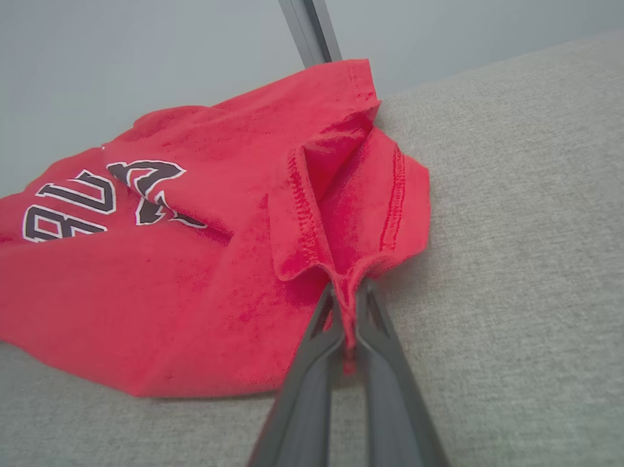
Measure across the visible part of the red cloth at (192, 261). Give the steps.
True size ≈ 20.6 cm
Edges: (25, 349), (400, 152)
Apparent size = √((400 − 25)² + (349 − 152)²) = 424 px
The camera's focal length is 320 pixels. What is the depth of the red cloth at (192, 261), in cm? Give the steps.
Distance = focal length × true size ÷ apparent size = 320 × 20.6 ÷ 424 = 15.5 cm
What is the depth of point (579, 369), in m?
0.088
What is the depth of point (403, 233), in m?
0.129
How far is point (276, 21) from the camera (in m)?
0.513
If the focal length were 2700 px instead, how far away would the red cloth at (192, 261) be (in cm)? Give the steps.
Distance = focal length × true size ÷ apparent size = 2700 × 20.6 ÷ 424 = 131.2 cm
